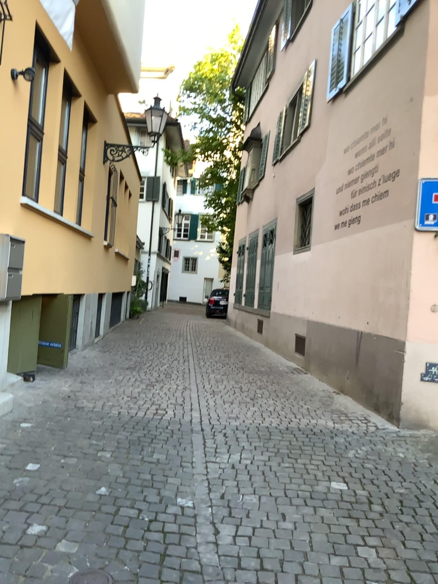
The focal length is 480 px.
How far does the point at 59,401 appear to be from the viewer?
4969 mm

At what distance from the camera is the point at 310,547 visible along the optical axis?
266cm

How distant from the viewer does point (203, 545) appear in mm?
2594

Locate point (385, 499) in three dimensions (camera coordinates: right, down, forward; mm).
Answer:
(1135, 1451, 3287)

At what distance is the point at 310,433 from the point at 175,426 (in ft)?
4.20

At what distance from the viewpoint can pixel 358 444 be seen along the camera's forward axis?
174 inches

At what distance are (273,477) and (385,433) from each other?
174cm

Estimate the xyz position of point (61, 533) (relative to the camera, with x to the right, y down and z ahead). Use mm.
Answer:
(-804, 1275, 2490)

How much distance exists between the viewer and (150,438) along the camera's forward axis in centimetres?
416

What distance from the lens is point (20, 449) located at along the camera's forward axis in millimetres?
3576

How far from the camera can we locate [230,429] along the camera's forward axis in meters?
4.59

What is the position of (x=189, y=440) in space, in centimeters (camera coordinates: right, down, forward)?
(-25, 134, 420)

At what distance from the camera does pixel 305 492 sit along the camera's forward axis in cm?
332

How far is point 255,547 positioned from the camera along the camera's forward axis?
8.62 ft
